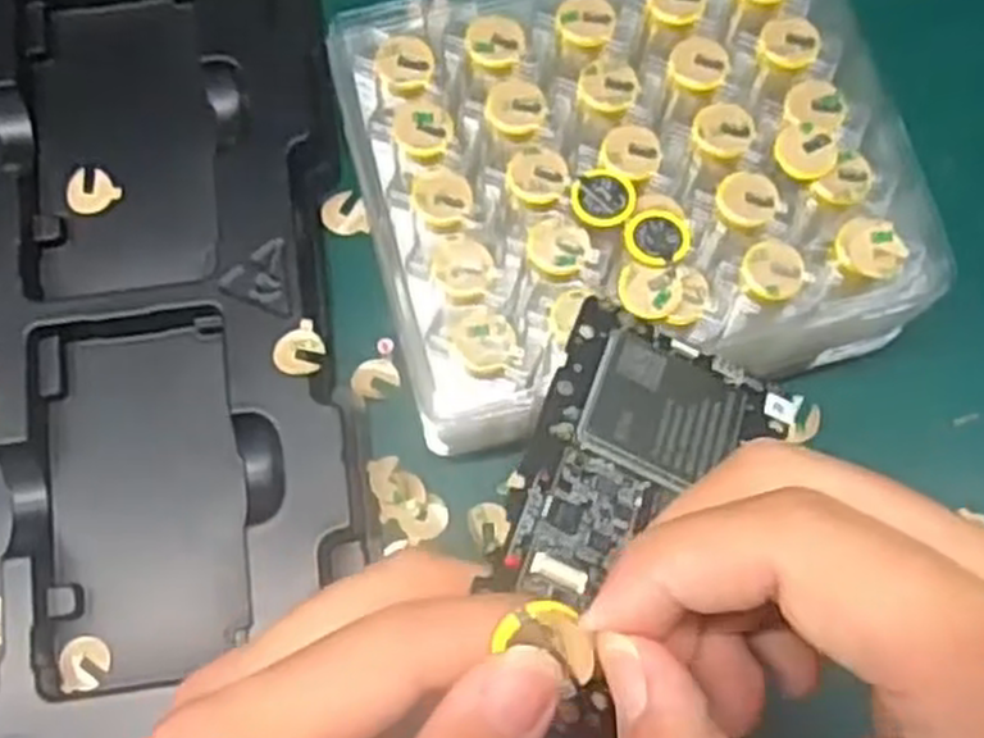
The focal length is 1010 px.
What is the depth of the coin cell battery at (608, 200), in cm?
32.2
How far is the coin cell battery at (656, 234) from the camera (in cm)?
31.8
